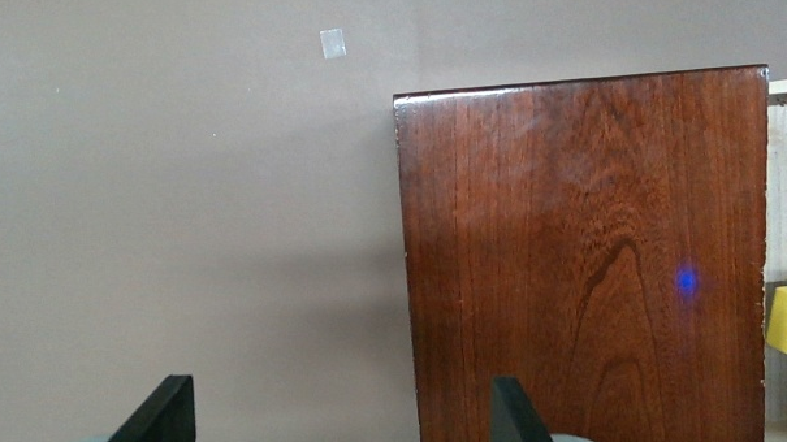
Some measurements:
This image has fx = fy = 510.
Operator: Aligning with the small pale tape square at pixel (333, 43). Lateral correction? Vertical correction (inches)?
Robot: left: 1.4 in / up: 7.7 in
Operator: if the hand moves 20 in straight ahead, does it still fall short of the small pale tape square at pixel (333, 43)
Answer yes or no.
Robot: no
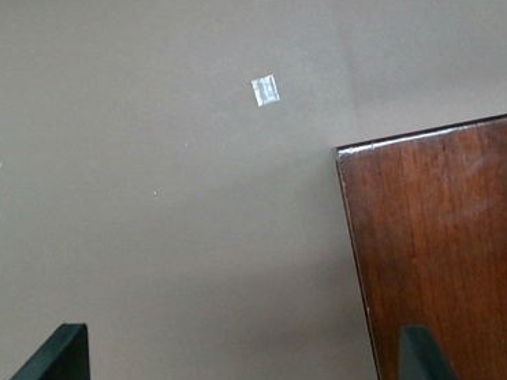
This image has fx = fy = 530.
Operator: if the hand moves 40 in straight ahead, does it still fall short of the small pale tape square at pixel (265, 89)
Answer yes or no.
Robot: no
